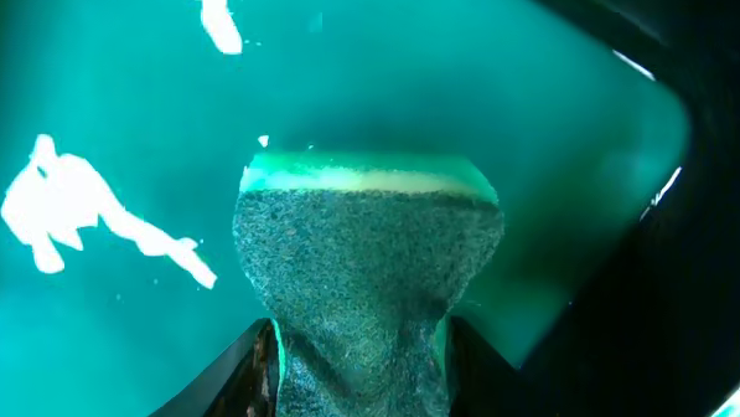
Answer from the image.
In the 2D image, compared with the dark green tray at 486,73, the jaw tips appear lower.
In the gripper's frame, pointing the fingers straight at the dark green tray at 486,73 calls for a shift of 3.1 centimeters right and 5.6 centimeters up.
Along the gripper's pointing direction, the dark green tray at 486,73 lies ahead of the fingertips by 3.2 centimeters.
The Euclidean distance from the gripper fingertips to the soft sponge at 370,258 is 2.5 centimeters.
